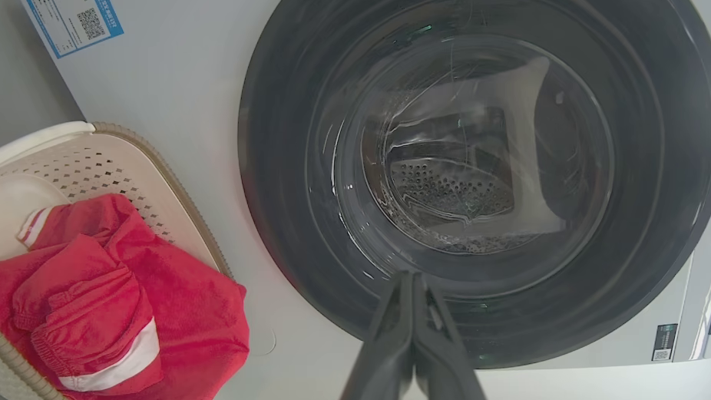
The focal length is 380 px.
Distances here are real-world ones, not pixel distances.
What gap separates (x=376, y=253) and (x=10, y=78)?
1.343 ft

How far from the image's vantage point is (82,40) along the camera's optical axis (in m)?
0.382

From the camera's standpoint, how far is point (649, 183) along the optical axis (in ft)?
0.969

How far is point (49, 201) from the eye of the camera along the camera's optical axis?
384mm

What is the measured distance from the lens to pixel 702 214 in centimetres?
27.9

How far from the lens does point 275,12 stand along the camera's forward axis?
12.40 inches

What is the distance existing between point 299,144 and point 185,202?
0.485 ft

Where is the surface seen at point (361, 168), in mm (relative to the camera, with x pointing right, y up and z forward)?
(8, 33, 418)

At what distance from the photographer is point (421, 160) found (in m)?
0.406

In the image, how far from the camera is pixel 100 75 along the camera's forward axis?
1.283 feet

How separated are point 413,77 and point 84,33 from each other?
0.301 meters

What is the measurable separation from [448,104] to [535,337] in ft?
0.874

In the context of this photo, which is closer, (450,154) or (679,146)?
(679,146)

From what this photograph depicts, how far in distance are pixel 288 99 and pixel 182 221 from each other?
0.189m

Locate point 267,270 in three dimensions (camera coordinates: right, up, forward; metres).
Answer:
(-0.100, -0.083, 0.442)

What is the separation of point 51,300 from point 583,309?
1.644ft

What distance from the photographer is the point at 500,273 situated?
408 mm

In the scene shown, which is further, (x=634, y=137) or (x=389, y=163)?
(x=389, y=163)

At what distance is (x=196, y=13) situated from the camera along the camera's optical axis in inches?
13.91

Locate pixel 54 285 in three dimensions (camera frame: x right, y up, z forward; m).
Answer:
(-0.266, -0.077, 0.354)
